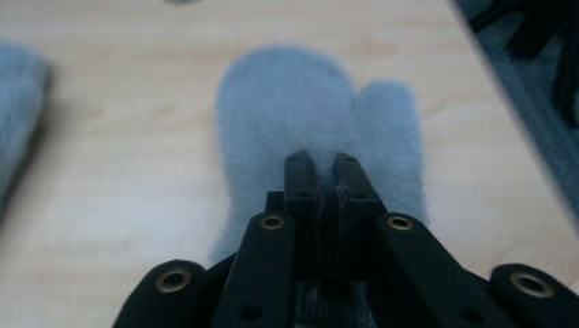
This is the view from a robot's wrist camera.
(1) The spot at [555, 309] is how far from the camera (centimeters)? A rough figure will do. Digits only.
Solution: 5
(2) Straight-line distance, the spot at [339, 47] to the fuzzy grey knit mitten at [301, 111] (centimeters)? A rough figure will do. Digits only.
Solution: 13
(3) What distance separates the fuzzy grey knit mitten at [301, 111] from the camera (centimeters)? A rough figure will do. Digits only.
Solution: 13
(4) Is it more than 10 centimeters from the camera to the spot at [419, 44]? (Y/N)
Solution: Y
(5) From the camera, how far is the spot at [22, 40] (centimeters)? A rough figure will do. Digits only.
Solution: 26
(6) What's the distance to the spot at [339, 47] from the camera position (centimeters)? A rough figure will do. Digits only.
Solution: 24
